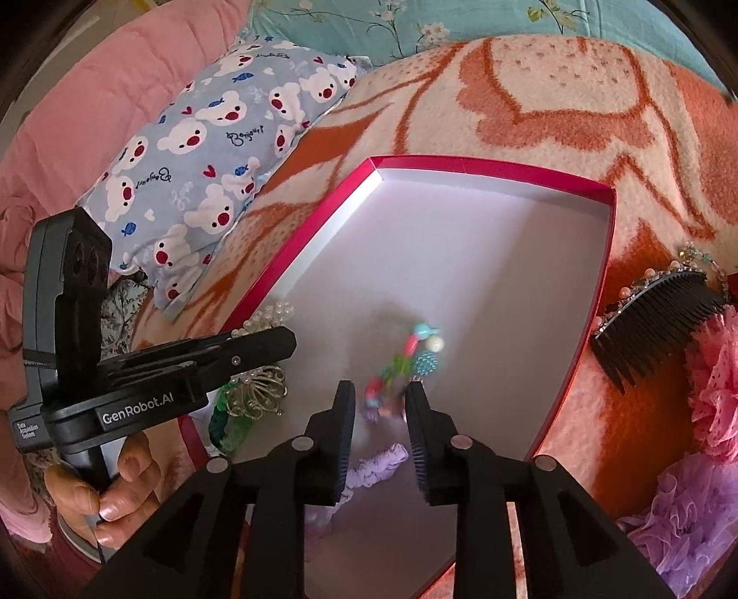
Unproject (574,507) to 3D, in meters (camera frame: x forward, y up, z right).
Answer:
(0.048, -0.051, 0.053)

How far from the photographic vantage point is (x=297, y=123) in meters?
0.368

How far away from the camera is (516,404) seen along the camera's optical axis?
115mm

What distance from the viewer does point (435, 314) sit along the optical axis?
159 millimetres

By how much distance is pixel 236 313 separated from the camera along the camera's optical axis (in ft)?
0.664

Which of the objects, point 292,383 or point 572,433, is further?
point 292,383

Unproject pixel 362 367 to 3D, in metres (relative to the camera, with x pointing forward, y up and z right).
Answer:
(0.162, -0.030, -0.007)

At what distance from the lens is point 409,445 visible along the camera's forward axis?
0.127m

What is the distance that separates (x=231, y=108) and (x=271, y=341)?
37.0cm

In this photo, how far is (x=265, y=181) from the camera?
1.269ft

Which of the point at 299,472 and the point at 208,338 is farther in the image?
the point at 208,338

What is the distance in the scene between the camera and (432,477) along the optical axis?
0.229ft

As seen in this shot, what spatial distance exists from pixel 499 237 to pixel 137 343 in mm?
550

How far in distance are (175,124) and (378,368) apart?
16.89 inches

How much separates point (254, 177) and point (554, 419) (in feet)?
1.456

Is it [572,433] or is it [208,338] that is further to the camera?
[208,338]

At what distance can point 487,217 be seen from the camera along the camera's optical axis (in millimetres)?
176
